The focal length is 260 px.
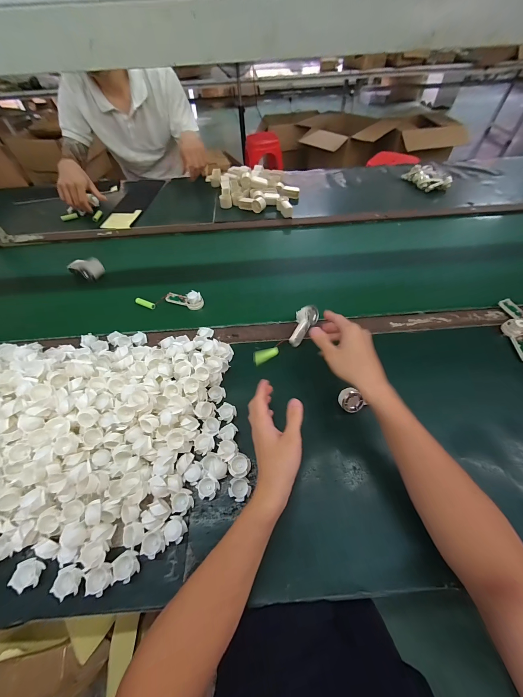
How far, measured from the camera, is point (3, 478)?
1.175 ft

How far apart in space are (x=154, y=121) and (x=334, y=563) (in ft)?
4.679

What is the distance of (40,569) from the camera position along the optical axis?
0.338m

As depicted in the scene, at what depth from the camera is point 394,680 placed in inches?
14.26

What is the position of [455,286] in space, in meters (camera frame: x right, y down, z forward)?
(1.119, -0.359, 1.477)

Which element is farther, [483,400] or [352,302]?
[352,302]

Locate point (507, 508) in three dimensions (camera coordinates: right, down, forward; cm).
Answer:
(35.3, 23.0, 36.9)

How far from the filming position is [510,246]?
1.131 metres

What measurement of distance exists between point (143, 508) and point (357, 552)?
0.299 meters

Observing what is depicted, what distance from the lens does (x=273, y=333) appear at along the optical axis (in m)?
0.555

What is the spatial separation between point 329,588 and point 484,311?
0.610 m

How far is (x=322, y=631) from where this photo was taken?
0.399 meters

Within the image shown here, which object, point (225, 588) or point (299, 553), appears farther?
point (299, 553)

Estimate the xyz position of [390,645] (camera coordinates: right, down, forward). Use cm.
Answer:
(19.8, 45.7, 39.5)

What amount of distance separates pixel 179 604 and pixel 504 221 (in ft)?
5.347

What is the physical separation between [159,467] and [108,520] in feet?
0.308

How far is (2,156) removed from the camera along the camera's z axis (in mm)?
1367

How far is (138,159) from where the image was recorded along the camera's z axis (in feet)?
3.485

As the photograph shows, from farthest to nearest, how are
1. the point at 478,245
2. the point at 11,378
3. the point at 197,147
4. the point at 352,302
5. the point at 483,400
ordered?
1. the point at 352,302
2. the point at 478,245
3. the point at 197,147
4. the point at 483,400
5. the point at 11,378

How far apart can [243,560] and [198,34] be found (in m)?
3.010

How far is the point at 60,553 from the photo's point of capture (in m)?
0.338

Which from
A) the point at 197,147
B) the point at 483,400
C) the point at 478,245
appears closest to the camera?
the point at 483,400

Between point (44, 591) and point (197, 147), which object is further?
point (197, 147)
